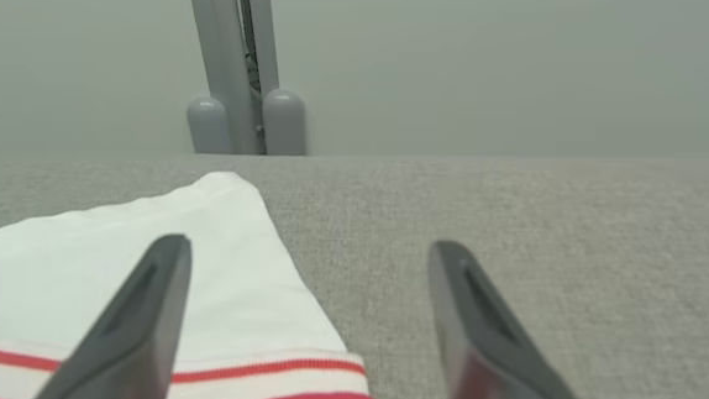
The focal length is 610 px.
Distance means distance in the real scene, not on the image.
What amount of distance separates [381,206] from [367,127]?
1.149 feet

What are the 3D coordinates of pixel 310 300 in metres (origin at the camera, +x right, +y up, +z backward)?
(-0.014, -0.033, -0.194)

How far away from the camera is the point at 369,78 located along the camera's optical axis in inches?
21.75

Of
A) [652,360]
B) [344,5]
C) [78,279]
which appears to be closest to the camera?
[652,360]

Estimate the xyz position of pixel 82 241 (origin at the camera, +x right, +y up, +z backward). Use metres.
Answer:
(-0.103, -0.016, -0.221)

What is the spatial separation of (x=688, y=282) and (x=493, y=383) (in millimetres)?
155

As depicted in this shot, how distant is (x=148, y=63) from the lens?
0.537 m

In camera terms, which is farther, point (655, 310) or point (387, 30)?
point (387, 30)

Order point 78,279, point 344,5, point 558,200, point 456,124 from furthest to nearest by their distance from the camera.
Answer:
point 456,124, point 344,5, point 558,200, point 78,279

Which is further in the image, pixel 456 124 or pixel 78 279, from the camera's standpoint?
pixel 456 124

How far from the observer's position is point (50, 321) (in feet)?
0.609

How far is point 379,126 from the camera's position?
0.583m

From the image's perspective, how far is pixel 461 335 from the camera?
89 millimetres

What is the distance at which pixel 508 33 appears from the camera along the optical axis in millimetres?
518

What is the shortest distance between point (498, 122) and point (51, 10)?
0.410 meters

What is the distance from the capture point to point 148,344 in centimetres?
8.1

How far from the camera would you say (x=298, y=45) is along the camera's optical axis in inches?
21.14

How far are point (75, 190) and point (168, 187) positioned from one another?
0.041 m

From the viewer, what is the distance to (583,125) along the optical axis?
56.1 centimetres

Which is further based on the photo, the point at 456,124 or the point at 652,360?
the point at 456,124

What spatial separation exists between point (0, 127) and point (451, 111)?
1.453 feet

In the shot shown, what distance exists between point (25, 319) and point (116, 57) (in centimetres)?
40.1

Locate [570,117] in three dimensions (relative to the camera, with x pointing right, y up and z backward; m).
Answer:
(0.193, 0.074, -0.560)
